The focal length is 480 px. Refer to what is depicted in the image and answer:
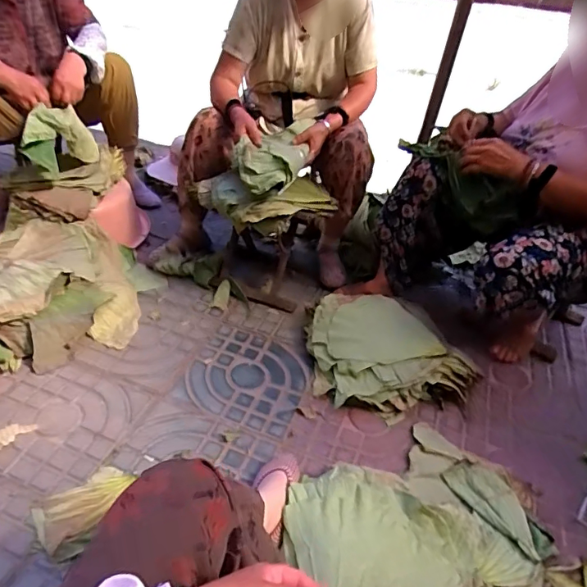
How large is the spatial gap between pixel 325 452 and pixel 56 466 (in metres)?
0.535

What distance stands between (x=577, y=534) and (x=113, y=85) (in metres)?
1.801

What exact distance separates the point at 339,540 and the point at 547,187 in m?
0.915

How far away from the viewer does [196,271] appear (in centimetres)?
149.2

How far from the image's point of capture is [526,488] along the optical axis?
3.298 ft

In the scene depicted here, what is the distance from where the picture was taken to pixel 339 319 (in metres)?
1.271

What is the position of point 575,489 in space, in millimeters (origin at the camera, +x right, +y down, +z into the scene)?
(588, 411, 1035)

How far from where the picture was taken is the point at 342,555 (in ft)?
2.449

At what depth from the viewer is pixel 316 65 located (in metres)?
1.525

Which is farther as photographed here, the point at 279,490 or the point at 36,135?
the point at 36,135

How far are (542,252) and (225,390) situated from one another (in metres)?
0.771

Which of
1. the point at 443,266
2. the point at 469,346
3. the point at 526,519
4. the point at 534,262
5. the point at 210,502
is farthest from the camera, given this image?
the point at 443,266

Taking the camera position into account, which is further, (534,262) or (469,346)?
(469,346)

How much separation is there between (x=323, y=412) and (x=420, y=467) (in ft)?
0.764

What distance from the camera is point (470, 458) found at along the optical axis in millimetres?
1039

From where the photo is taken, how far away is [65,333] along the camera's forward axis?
1.139 m

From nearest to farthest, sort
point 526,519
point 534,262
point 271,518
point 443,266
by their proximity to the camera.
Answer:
1. point 271,518
2. point 526,519
3. point 534,262
4. point 443,266

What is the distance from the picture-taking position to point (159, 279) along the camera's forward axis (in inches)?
56.91

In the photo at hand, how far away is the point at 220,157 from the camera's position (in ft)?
4.686

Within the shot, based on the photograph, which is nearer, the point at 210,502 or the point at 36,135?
the point at 210,502

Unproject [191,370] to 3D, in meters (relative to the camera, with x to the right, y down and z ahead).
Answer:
(-0.249, 0.189, 1.158)

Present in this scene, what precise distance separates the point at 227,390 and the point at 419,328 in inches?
20.29

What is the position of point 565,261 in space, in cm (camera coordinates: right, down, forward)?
(61.1, -7.2, 113.6)
